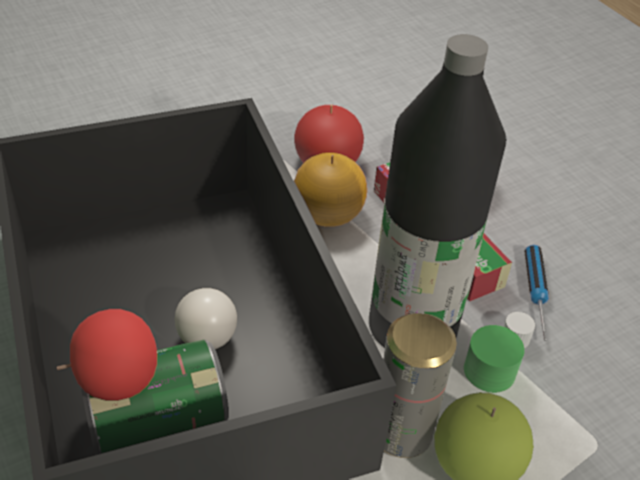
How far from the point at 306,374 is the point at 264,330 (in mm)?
65

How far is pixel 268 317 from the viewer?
82.1 cm

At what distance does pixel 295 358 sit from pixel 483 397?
7.32 inches

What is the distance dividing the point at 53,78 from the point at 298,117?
0.323 metres

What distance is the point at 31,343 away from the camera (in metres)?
0.678

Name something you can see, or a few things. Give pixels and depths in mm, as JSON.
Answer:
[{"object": "cylinder", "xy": [493, 358], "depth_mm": 754}, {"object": "can", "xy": [417, 380], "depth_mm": 640}]

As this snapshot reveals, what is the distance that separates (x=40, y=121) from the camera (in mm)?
1028

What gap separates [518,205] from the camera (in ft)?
3.155

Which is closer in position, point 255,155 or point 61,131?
point 61,131

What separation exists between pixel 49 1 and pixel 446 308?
80.6 centimetres

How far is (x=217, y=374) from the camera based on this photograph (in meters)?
0.685

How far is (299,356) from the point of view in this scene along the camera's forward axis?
0.789 metres

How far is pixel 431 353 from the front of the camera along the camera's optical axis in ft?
2.077

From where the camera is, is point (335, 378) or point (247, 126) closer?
point (335, 378)

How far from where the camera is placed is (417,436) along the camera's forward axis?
695 mm

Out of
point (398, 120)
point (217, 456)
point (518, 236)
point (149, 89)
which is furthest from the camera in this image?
point (149, 89)

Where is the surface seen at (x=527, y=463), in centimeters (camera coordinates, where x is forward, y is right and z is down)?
(67.2, 16.4, 17.7)

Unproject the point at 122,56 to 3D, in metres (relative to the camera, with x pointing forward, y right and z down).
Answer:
(1.138, -0.265, -0.246)
